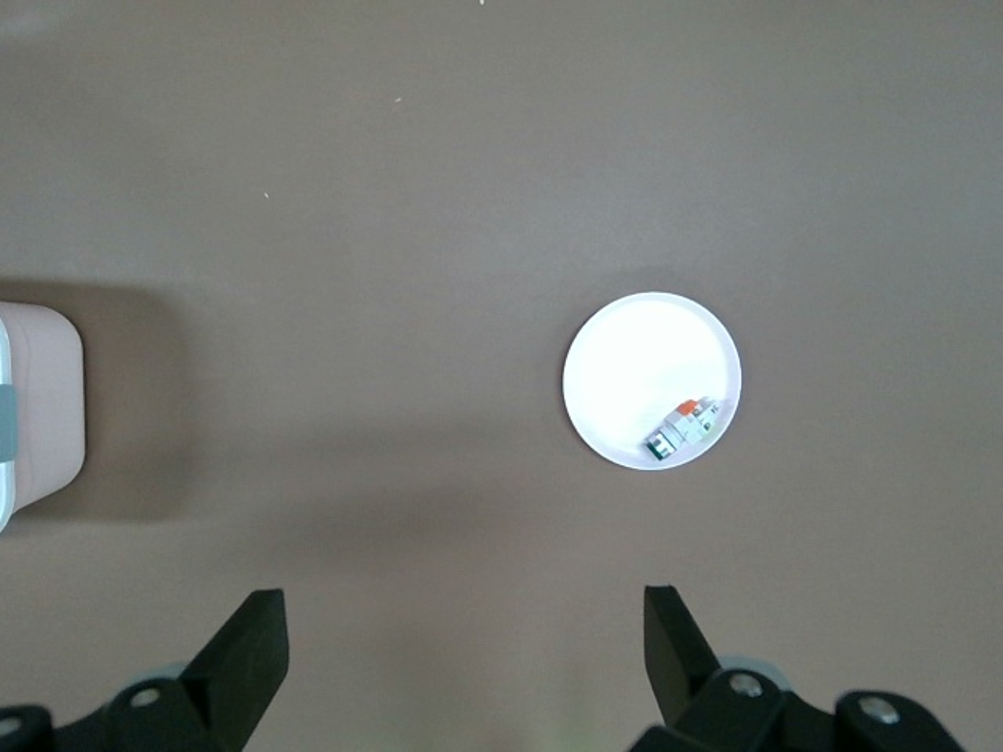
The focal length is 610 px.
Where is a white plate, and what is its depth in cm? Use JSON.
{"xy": [652, 351], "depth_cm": 63.4}
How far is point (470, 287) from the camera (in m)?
0.634
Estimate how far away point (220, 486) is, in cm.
65.6
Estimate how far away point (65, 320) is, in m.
0.620
